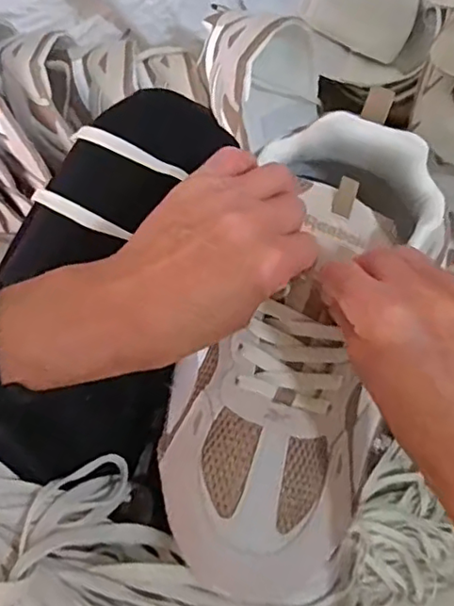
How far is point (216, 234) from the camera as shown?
0.250 metres

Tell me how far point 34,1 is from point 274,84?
0.312 meters

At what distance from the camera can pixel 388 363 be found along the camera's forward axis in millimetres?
258

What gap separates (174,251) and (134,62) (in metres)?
0.394

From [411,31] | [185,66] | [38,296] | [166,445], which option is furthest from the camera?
[411,31]

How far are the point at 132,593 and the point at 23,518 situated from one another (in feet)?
0.226

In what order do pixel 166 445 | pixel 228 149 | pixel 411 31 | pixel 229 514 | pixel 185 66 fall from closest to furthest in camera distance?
pixel 228 149 < pixel 229 514 < pixel 166 445 < pixel 185 66 < pixel 411 31

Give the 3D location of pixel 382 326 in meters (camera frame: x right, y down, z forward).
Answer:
(0.065, 0.008, 0.253)

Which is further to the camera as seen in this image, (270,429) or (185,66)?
(185,66)

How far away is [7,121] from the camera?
1.788ft

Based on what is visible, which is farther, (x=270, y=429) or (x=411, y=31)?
(x=411, y=31)

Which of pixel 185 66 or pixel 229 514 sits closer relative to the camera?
pixel 229 514

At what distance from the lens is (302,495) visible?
328 mm

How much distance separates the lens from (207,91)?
57.1 centimetres

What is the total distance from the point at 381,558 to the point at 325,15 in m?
0.626

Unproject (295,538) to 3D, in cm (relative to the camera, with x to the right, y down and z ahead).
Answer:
(3.4, 11.4, 32.6)

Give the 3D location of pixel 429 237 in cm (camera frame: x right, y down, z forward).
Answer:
(10.9, -3.7, 32.1)

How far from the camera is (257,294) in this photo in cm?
25.5

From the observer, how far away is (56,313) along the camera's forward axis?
24.4 centimetres

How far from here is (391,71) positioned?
0.694 m

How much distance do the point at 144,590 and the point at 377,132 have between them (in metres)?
0.286

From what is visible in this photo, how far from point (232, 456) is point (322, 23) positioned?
0.598 metres

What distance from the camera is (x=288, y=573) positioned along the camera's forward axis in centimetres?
32.8
